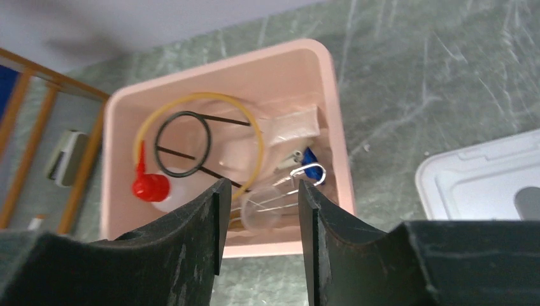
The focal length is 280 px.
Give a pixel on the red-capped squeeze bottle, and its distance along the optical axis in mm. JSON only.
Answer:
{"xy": [151, 187], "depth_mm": 317}

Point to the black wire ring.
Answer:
(184,113)

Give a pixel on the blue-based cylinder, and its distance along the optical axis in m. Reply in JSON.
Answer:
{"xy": [267, 207], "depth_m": 0.380}

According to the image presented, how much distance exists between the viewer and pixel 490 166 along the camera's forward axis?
328 millimetres

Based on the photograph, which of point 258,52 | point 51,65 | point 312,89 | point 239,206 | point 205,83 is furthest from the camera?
point 51,65

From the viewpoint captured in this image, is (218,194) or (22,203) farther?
(22,203)

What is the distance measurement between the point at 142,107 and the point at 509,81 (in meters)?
0.486

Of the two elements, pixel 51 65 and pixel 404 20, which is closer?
pixel 404 20

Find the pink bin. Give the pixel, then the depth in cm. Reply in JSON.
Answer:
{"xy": [338, 127], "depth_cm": 26.2}

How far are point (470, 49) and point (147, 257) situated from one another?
460 mm

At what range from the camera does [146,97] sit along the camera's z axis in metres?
0.362

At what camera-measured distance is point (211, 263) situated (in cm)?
10.5

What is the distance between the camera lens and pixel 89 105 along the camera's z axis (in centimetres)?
56.9

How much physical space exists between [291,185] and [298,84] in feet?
0.460

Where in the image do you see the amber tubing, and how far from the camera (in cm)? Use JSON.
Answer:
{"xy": [260, 143], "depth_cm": 40.1}

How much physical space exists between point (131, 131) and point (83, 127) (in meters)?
0.275

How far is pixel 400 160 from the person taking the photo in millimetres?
373

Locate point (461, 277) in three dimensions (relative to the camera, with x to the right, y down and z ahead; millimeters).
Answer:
(21, 14, 30)

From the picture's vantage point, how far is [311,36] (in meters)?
0.449

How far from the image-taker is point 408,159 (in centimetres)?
37.0

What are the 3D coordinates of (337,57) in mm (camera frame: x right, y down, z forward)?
(97, -146, 428)

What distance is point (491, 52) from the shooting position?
363 mm
